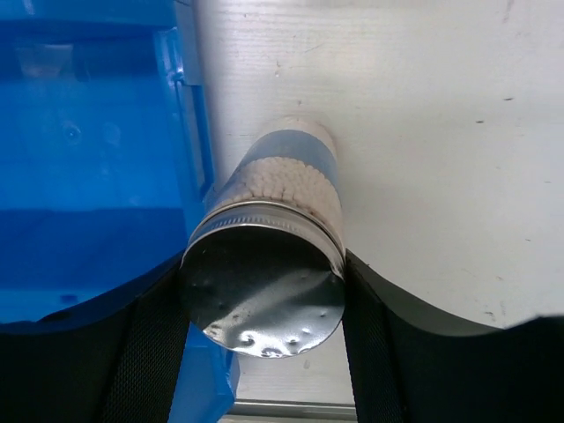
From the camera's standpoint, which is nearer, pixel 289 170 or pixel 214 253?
pixel 214 253

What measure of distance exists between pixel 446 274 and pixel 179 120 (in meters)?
0.247

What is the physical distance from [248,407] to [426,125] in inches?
13.64

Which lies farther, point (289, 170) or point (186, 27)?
point (186, 27)

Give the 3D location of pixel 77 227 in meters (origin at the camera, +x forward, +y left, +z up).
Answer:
(0.265, 0.159, -0.009)

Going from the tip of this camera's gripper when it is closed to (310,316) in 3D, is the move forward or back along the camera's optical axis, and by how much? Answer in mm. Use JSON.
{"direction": "back", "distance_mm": 34}

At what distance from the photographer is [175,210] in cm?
28.3

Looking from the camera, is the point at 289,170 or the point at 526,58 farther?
the point at 526,58

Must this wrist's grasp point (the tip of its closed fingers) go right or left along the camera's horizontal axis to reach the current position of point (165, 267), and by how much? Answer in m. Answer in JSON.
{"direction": "left", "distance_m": 0.034}

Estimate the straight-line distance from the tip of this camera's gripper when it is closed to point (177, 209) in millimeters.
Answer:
157

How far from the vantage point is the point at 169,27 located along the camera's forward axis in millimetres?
177

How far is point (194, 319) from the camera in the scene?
4.76 inches

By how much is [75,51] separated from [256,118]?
13.2cm

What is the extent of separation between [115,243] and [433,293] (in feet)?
0.865

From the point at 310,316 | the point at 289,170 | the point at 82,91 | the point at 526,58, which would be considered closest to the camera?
the point at 310,316

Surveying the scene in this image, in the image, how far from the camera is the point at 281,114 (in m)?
0.248

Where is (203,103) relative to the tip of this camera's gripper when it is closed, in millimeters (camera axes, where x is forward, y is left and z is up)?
(70, 44, 89)

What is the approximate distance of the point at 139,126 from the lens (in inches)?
10.09

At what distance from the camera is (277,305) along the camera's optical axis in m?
0.114

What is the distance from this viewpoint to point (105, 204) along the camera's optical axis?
28.6 cm

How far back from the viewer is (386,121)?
24.5 cm

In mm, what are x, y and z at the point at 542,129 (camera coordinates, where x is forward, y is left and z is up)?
(240, -183, 61)

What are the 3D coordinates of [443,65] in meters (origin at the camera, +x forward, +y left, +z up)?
(0.227, -0.107, 0.101)

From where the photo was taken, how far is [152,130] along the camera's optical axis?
0.844 feet

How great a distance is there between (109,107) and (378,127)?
197 mm

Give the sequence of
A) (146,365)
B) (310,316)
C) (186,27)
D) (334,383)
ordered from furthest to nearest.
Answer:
(334,383) > (186,27) > (310,316) > (146,365)

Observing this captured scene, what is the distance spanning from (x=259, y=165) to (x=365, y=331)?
0.271 feet
